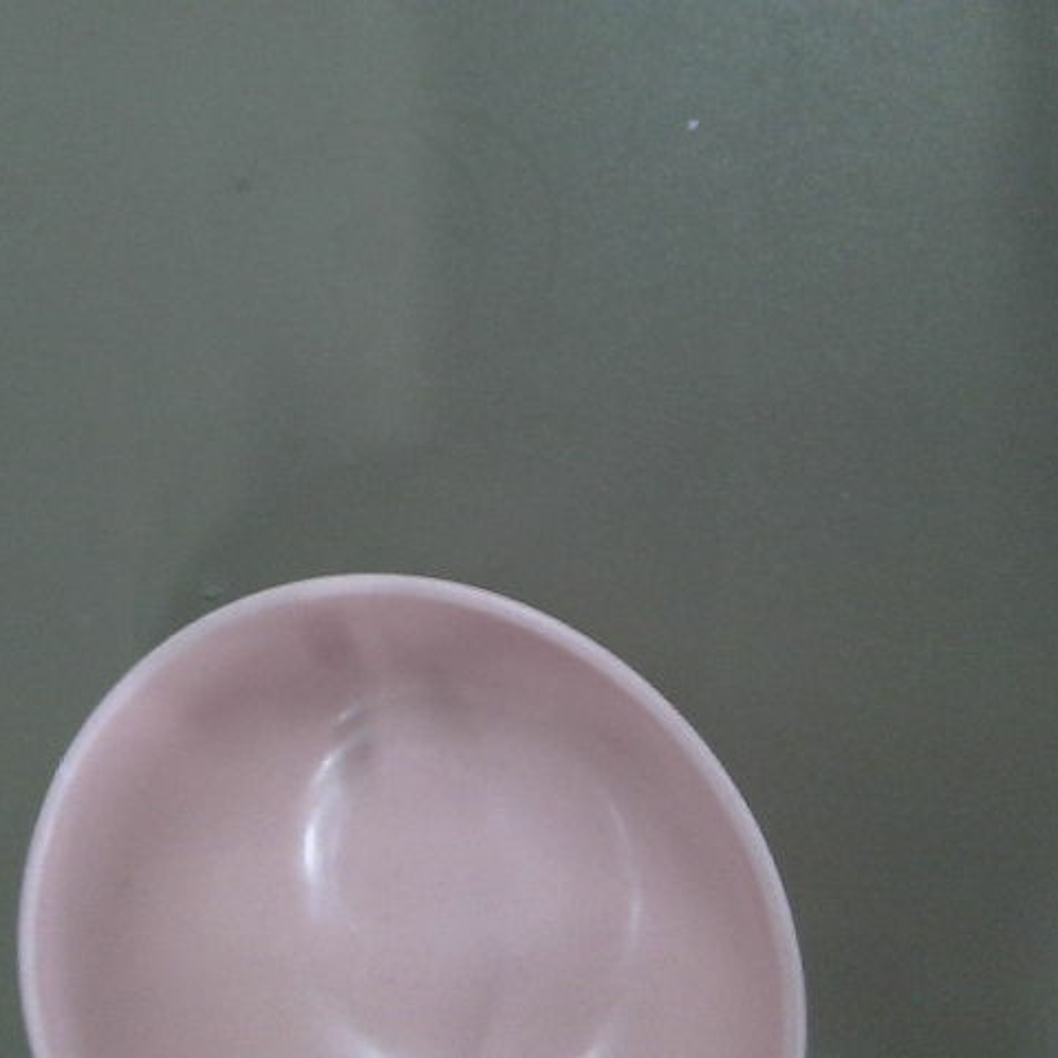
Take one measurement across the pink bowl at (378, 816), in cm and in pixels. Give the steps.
True size ≈ 12.3 cm
Opposite edges: (40, 816), (750, 816)
Apparent size = 750 - 40 = 710 px
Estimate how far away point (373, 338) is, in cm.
22.8
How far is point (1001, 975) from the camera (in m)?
0.199
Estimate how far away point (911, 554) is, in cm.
20.2
